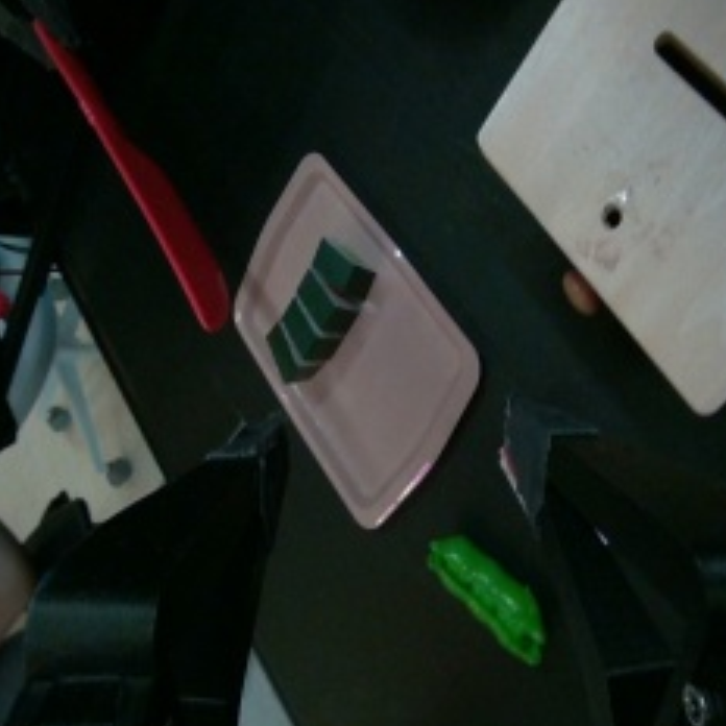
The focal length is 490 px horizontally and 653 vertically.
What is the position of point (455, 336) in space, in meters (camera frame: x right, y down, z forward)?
(0.070, -0.015, 0.370)

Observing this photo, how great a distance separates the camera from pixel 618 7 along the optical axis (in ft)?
0.74

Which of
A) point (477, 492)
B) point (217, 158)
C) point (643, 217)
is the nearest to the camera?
point (643, 217)

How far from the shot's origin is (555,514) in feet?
0.39

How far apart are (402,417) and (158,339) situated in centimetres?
32.5

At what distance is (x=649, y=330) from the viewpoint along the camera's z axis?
223 mm

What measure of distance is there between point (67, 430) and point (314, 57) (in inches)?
67.96

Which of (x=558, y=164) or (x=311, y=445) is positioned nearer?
(x=558, y=164)

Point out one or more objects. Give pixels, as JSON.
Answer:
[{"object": "knife", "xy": [148, 195]}]

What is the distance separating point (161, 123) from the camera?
56.0 cm

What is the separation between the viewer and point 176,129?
54.5 cm

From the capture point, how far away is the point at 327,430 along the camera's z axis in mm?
442

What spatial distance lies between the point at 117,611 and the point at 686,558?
0.08 meters

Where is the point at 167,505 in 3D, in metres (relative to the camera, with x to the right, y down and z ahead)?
(-0.037, 0.020, 0.094)

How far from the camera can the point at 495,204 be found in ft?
1.18

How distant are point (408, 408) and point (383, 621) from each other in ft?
0.45

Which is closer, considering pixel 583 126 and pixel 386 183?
pixel 583 126

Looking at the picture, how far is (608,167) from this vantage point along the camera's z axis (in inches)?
9.05
